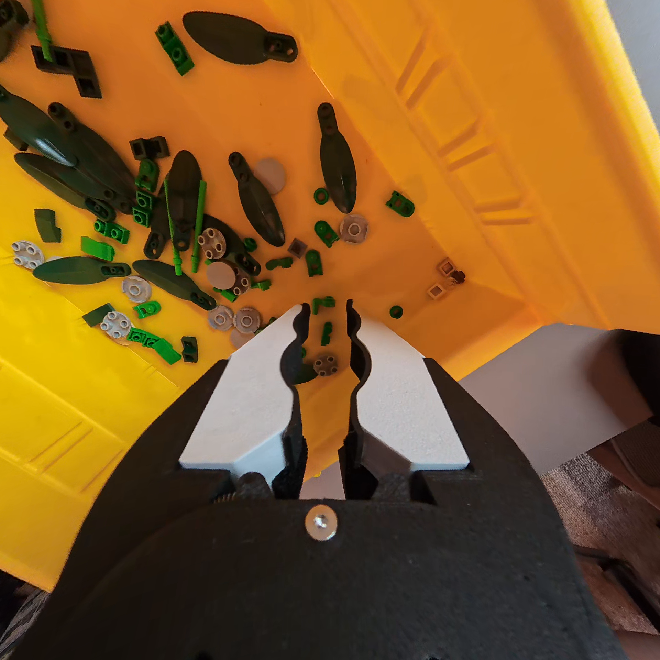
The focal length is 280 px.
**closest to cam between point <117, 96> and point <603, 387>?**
point <117, 96>

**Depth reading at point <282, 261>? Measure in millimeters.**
148mm

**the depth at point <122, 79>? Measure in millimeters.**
126mm

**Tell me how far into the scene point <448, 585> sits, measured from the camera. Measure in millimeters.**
43mm

